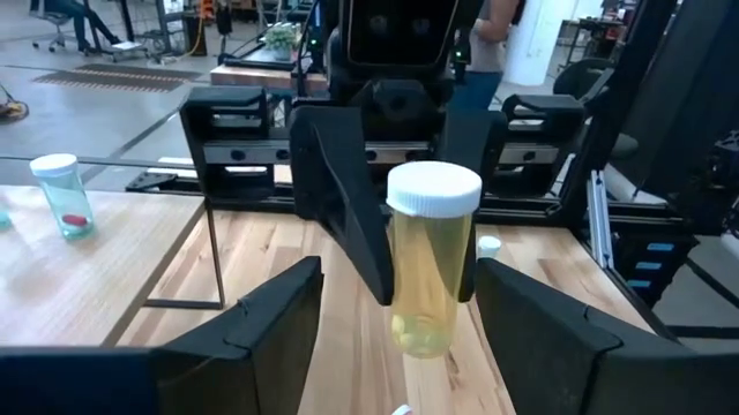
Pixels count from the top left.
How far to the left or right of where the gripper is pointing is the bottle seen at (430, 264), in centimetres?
0.7 right
